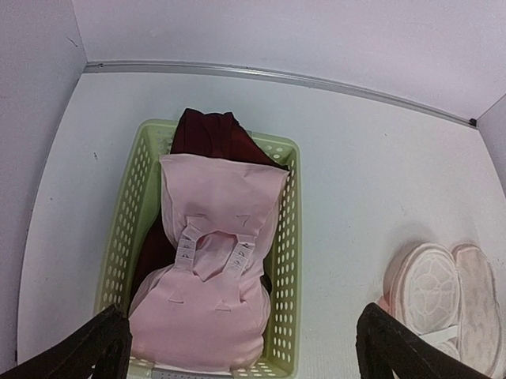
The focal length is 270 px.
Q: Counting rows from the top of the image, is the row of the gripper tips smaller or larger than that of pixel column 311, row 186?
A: Larger
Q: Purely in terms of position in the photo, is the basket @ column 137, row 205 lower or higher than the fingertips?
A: Higher
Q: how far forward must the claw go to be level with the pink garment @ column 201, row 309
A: About 12.0 cm
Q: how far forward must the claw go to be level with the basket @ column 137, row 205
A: About 22.9 cm
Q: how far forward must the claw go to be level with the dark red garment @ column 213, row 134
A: About 25.4 cm
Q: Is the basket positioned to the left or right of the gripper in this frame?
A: Left
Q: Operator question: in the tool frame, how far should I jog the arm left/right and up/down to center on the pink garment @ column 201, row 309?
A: 4.7 cm left, 14.4 cm down
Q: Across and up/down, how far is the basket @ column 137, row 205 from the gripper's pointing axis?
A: 14.0 cm left, 8.0 cm down
